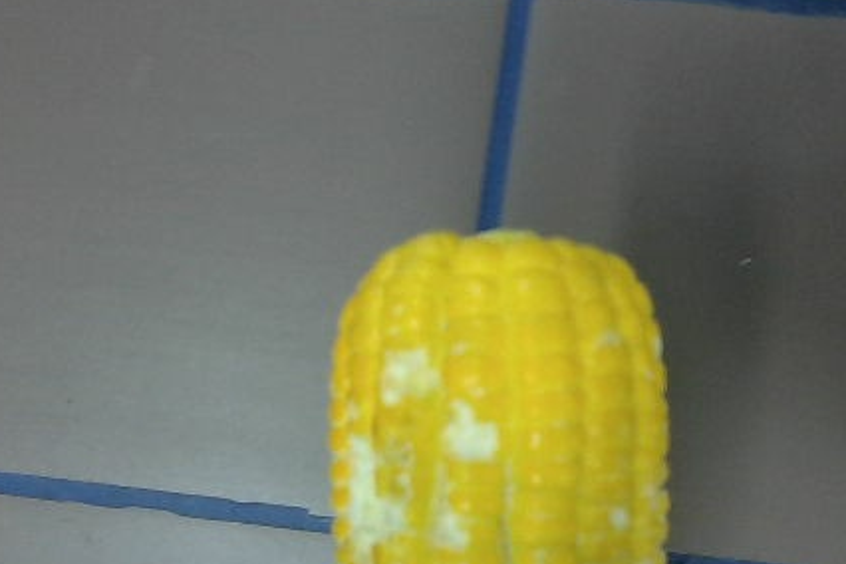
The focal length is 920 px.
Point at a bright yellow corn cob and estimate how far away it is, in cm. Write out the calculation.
Pixel: (499, 418)
Opposite edges: (338, 547), (660, 547)
Apparent size = 660 - 338 = 322 px
True size ≈ 4.2 cm
Distance = focal length × true size / apparent size = 920 × 4.2 / 322 = 12.0 cm
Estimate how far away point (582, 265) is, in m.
0.124
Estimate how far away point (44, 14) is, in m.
0.393
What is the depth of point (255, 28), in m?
0.389
